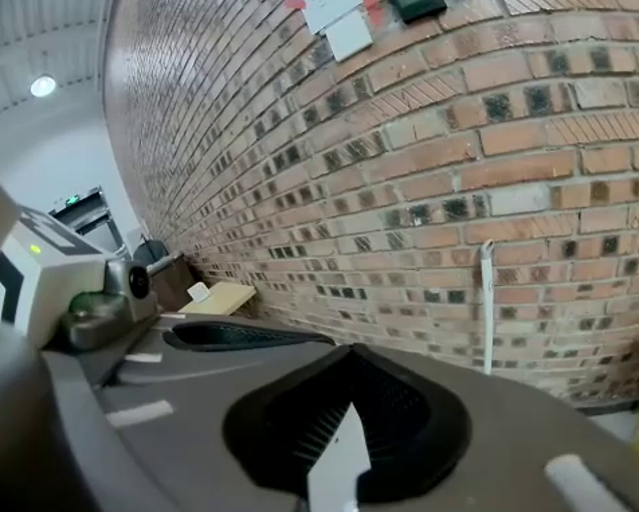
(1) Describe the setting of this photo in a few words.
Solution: Indoors, beside a brick wall
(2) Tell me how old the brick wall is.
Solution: I can't tell the wall's age from a photo.
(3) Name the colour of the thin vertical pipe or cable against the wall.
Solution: It is white.
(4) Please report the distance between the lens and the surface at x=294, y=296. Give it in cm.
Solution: About 94.3cm
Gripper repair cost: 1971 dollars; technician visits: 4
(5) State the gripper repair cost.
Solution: The gripper repair cost is 1971 dollars.
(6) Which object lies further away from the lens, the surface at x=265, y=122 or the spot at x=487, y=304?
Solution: The surface at x=265, y=122
